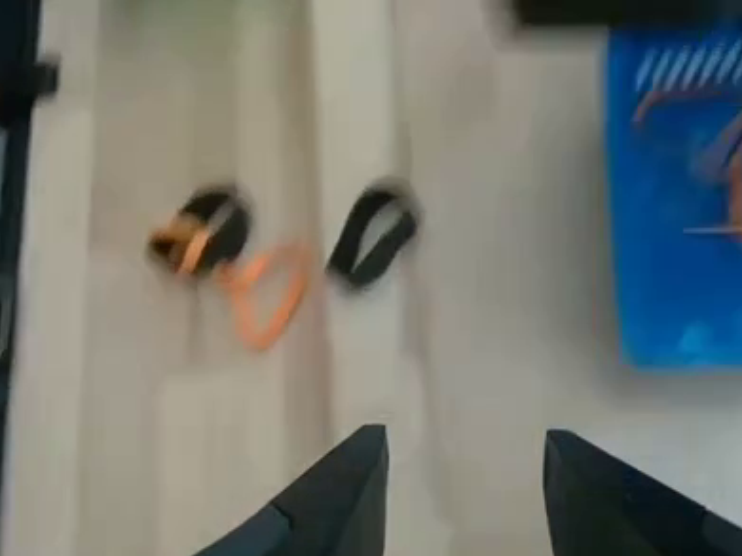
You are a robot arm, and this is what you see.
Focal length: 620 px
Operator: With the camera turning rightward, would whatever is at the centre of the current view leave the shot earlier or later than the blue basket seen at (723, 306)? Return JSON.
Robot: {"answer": "earlier"}
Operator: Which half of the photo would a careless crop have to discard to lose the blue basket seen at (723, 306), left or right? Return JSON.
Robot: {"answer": "right"}
